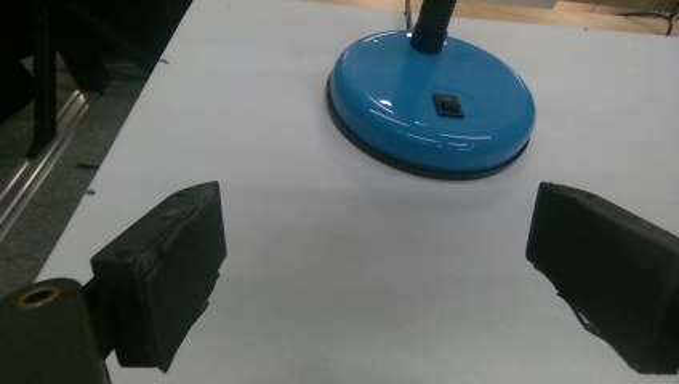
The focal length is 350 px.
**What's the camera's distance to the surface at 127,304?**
6.0 centimeters

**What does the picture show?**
Two dark gripper fingers reach over a pale tabletop, with a round, glossy blue base with a black ribbed stem standing beyond them.

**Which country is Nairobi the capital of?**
Nairobi is the capital of Kenya.

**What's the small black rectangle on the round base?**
It looks like a rocker switch.

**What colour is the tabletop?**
White or pale grey.

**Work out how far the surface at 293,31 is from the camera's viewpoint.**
30.2 centimeters

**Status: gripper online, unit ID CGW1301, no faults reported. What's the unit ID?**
The unit ID is CGW1301.

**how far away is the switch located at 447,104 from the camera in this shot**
20.9 centimeters

